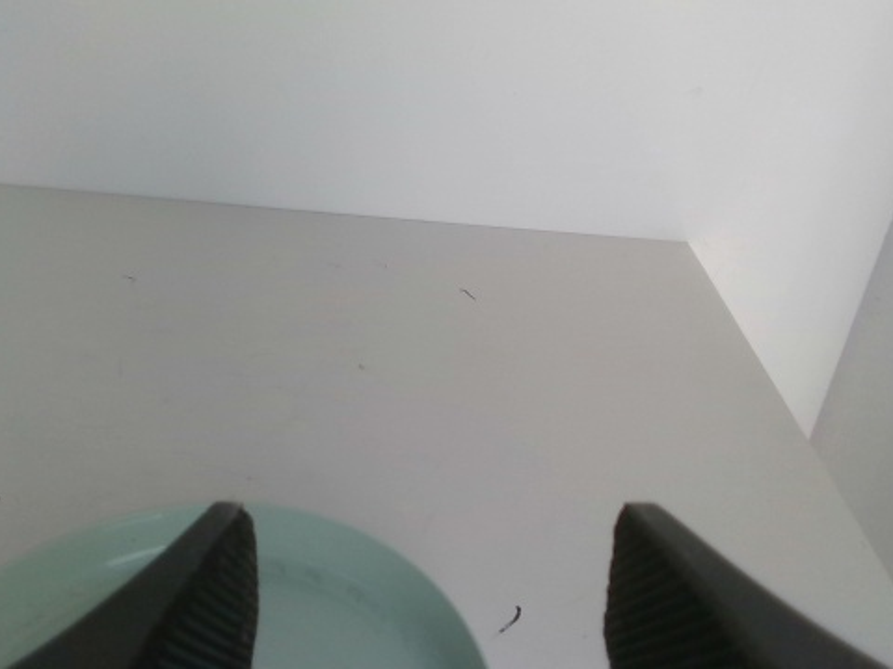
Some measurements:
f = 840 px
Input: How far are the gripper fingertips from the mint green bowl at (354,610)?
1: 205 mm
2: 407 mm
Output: 1
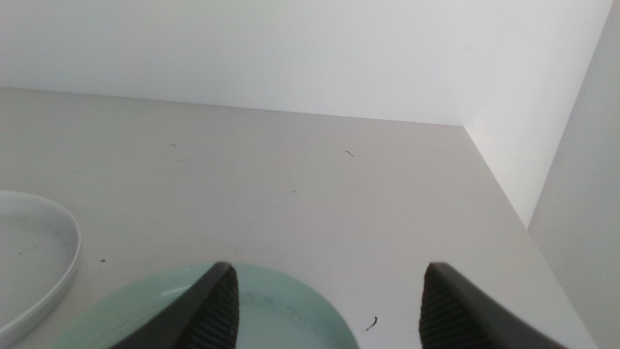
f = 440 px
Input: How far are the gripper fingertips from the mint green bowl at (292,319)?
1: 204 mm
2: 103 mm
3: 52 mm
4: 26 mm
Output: 1
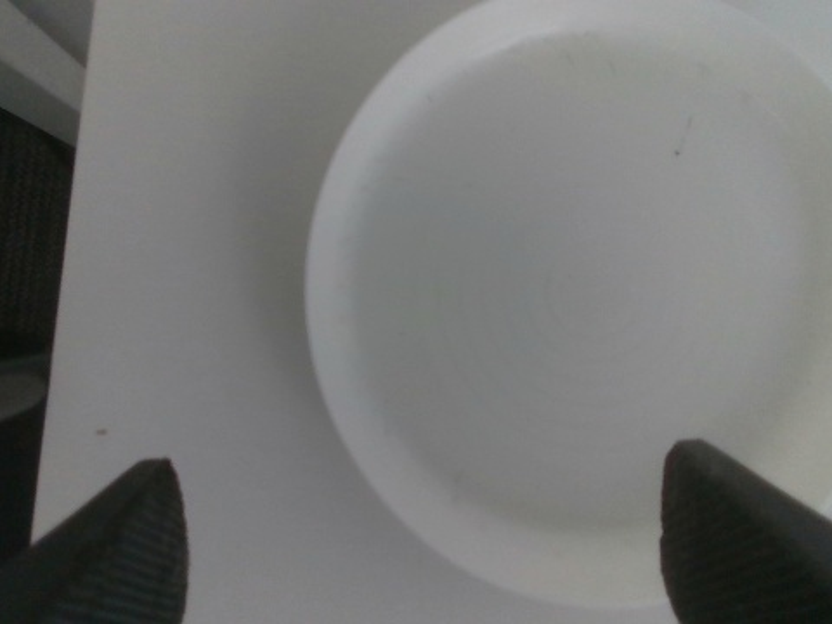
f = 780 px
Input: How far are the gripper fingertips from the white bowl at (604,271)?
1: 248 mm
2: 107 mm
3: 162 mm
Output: 3
